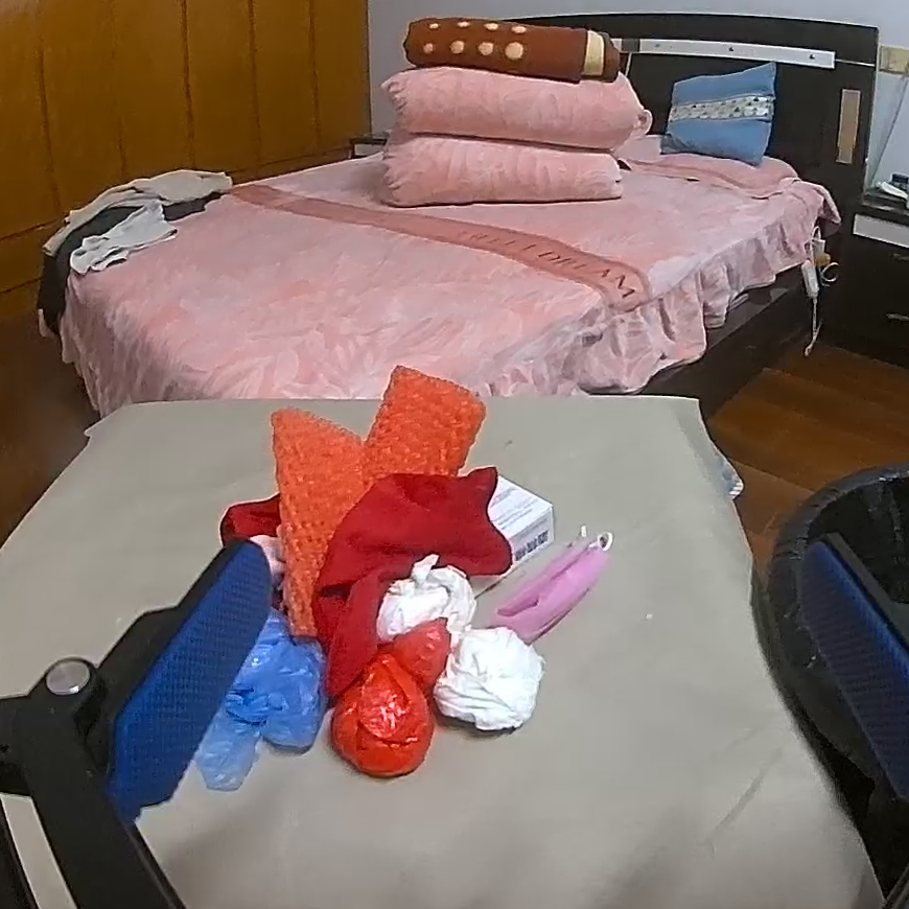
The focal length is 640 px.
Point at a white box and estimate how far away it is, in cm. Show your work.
Location: (518, 514)
Opposite edges: (504, 477), (538, 549)
Apparent span = sqrt((538 - 504)^2 + (549 - 477)^2) = 80 px
Real span: about 5.4 cm
Depth = focal length * real span / apparent span = 640 * 5.4 / 80 = 43.2 cm
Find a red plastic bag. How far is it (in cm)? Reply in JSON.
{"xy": [385, 722], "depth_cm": 25.6}
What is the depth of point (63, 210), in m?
2.349
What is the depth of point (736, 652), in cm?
33.0
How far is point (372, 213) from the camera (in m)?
1.479
